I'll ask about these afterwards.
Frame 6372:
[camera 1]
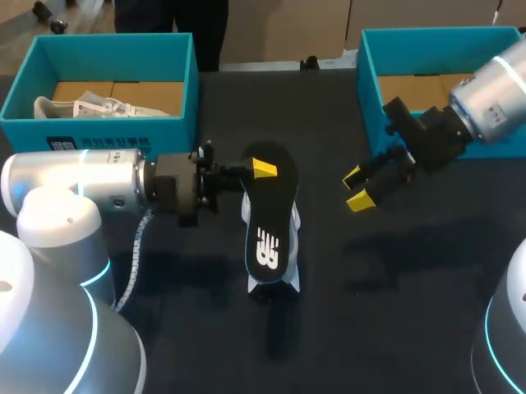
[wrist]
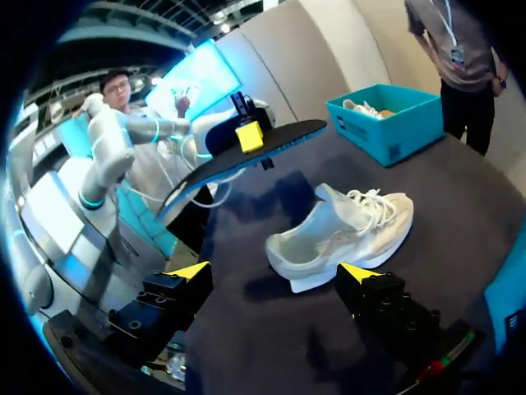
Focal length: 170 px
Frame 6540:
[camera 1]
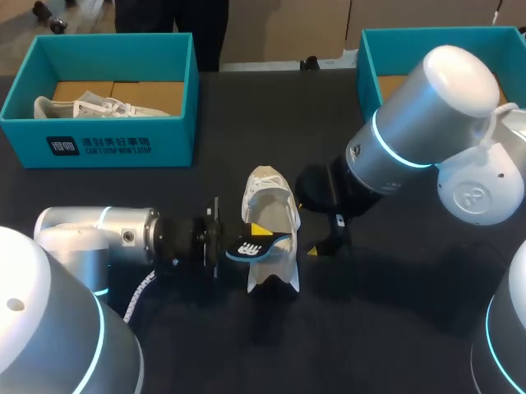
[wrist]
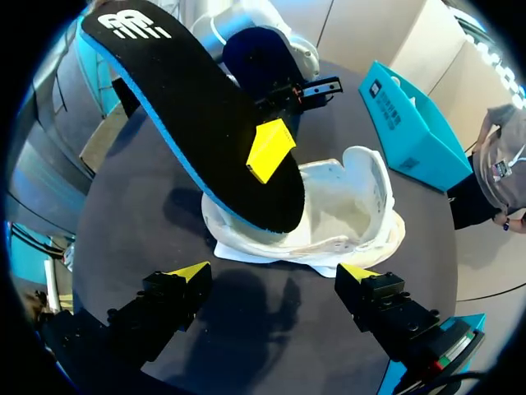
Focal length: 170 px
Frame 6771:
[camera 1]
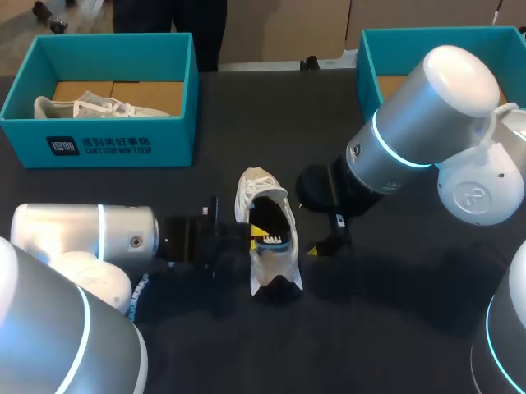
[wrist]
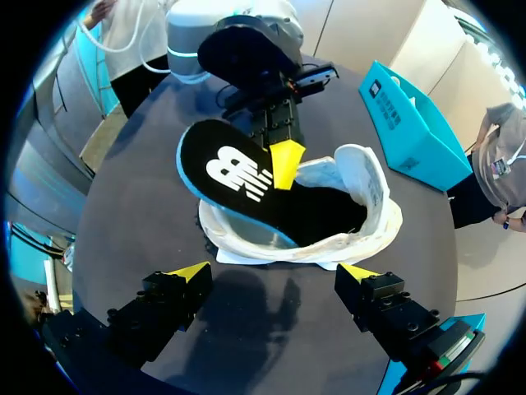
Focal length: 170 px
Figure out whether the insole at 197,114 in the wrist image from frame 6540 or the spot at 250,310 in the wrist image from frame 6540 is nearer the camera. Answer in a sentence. Pretty sure it's the insole at 197,114 in the wrist image from frame 6540.
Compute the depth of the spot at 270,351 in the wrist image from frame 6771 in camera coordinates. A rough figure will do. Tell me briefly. 17 centimeters or so.
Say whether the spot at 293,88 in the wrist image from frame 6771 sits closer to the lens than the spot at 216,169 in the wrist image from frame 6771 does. nope
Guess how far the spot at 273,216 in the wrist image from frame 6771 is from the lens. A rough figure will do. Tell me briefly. Approximately 13 centimeters.
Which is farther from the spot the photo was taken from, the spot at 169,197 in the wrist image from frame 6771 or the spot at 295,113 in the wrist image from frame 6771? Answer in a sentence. It would be the spot at 169,197 in the wrist image from frame 6771.
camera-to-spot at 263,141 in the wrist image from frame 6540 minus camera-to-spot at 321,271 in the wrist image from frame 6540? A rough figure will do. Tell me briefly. Roughly -11 centimeters.
